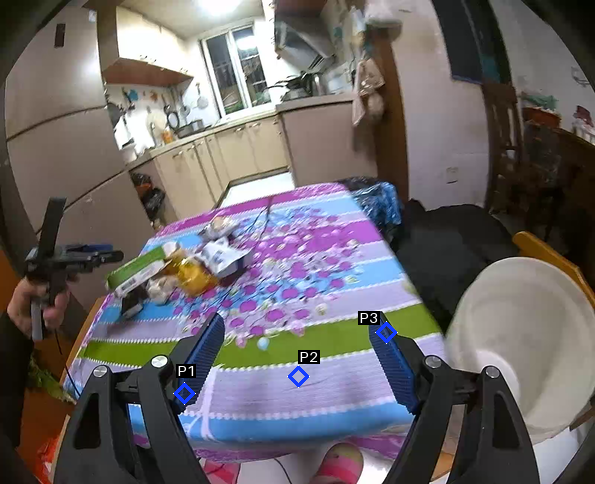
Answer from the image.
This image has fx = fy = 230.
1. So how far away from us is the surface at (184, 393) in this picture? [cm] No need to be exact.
Approximately 7 cm.
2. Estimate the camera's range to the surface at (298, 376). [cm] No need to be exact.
Estimated at 21 cm.
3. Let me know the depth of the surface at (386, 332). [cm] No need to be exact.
The camera is 10 cm from the surface at (386, 332).
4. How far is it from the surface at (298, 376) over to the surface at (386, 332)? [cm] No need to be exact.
That's roughly 15 cm.
